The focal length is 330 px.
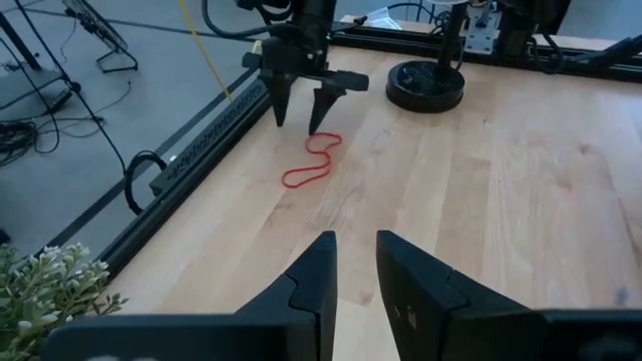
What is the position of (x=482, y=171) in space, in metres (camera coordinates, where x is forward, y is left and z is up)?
(0.415, -0.203, 0.016)

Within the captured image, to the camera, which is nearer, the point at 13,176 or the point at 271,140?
the point at 271,140

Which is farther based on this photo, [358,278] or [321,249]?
[358,278]

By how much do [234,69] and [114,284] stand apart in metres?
2.38

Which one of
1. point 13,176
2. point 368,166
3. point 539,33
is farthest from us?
point 13,176

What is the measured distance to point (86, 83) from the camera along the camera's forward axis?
238.4 centimetres

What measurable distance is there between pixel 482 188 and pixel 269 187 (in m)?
0.26

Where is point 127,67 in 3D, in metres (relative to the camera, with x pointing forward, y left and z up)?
(2.534, 1.541, 0.920)

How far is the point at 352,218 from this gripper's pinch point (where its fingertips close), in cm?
26.4

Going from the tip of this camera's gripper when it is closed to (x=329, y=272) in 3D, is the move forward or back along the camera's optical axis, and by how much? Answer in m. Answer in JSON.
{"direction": "back", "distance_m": 0.034}

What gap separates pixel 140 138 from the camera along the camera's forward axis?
1.90m

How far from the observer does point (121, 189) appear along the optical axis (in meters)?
1.61

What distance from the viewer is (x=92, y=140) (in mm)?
1889

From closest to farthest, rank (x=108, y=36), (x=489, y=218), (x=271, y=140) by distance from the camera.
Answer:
1. (x=489, y=218)
2. (x=271, y=140)
3. (x=108, y=36)

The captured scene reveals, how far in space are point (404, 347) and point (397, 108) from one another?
0.48 metres

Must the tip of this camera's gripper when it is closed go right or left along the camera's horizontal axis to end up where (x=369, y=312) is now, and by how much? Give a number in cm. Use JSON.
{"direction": "right", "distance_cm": 3.2}

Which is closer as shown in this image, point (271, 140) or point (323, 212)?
point (323, 212)

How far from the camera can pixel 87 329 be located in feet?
0.11

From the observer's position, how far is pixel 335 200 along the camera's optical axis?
1.287 feet

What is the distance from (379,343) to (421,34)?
2.049ft

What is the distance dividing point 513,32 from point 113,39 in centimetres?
287.3

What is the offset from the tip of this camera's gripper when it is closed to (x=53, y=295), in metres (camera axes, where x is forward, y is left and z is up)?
(0.058, 0.151, -0.039)

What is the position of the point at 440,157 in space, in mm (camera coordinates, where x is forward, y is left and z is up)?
(437, -158, 36)

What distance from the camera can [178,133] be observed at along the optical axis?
6.291ft

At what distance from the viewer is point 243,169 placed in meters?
0.44

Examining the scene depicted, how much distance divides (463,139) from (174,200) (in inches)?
15.60

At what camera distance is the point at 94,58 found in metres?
2.69
